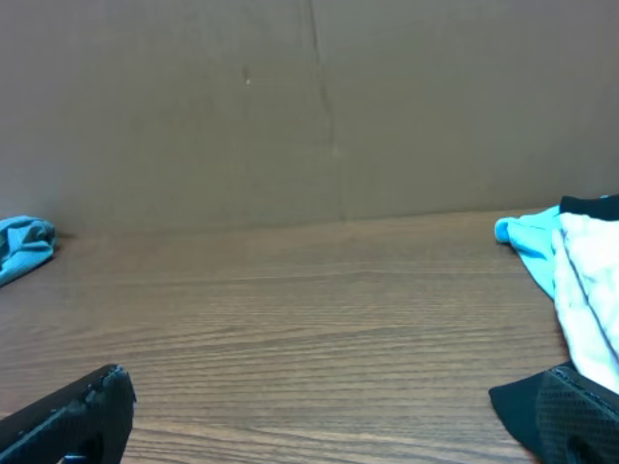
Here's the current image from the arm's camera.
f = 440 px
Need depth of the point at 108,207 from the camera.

74 cm

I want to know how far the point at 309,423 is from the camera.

32 cm

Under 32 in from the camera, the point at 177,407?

Yes

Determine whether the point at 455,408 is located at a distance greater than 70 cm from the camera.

No

